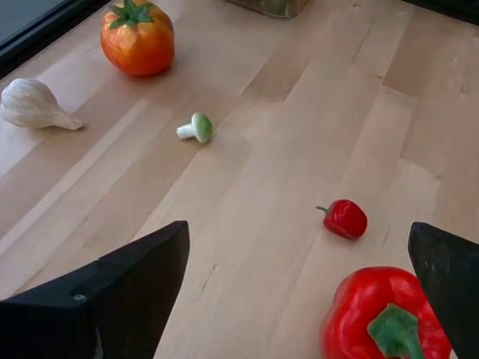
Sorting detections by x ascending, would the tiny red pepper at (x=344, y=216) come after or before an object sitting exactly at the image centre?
After.
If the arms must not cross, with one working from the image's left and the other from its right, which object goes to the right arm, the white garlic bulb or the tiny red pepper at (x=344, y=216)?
The tiny red pepper.
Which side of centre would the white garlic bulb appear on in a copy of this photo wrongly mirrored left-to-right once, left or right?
Right.
